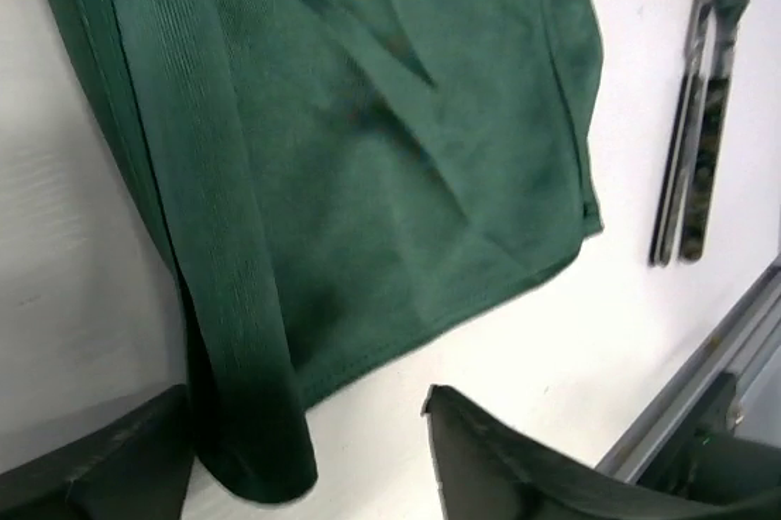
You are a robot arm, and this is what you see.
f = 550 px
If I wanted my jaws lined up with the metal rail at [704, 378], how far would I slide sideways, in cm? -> Right: 30.4 cm
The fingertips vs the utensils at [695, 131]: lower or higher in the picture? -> Lower
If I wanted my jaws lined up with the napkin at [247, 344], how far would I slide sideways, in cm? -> Left: 1.6 cm
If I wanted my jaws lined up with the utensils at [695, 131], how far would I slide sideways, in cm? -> Right: 23.1 cm
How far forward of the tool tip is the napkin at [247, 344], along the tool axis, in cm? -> 0.7 cm
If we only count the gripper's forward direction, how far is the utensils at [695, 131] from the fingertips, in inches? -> 9.0 in
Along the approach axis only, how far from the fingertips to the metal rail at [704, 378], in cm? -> 16.7 cm
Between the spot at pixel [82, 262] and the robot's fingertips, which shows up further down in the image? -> The robot's fingertips
